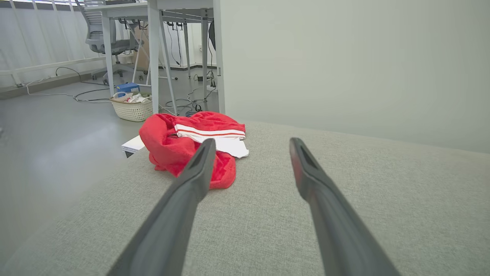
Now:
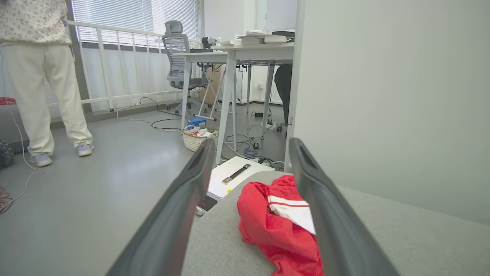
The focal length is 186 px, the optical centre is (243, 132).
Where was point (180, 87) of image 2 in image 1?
[104, 51]
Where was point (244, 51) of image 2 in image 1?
[167, 0]
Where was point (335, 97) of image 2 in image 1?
[255, 42]
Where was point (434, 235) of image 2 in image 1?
[321, 143]
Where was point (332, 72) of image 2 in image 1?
[250, 16]
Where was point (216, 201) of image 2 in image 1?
hidden
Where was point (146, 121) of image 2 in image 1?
[68, 95]
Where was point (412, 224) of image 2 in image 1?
[306, 138]
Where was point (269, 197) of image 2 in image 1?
[176, 125]
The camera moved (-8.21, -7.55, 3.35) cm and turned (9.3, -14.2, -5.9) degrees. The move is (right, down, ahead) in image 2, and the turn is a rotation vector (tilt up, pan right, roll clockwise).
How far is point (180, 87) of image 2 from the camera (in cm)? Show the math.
Same point in image 1: (104, 51)
Lens distortion: small
With the camera's turn undone = (104, 51) rotated by (-9.3, 14.2, 5.9) degrees = (176, 83)
Disparity in x = 176 - 180 = -4 px, too small to triangulate
Depth ≈ 252.6 cm
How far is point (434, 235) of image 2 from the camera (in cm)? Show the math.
Same point in image 1: (321, 143)
Lens distortion: too large to triangulate
Depth ≈ 31.0 cm
